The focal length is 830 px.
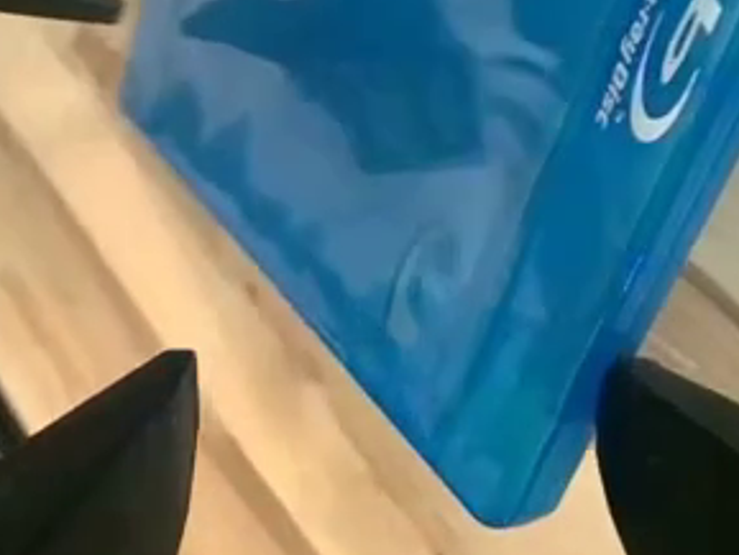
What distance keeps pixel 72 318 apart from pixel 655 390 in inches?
9.84

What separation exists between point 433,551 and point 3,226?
0.213 metres

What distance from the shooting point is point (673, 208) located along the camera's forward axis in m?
0.095

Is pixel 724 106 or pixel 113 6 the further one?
pixel 113 6

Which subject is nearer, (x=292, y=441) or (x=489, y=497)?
(x=489, y=497)

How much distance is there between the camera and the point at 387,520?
22.2 centimetres

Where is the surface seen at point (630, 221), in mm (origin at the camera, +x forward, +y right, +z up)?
(98, 30, 7)

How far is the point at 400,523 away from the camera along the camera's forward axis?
220 millimetres

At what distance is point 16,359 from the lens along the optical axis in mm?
329

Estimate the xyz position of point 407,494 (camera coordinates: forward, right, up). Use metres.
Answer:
(0.217, 0.009, -0.056)

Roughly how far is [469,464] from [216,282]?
14.6cm

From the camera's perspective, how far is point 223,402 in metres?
0.255

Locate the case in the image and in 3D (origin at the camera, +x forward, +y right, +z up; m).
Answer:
(530, 479), at (0.110, 0.021, -0.026)

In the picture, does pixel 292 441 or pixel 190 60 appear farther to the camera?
pixel 292 441

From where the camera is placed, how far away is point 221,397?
0.838 feet

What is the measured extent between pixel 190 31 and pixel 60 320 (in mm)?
162

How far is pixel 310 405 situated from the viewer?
23.3cm

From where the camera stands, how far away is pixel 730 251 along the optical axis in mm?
162
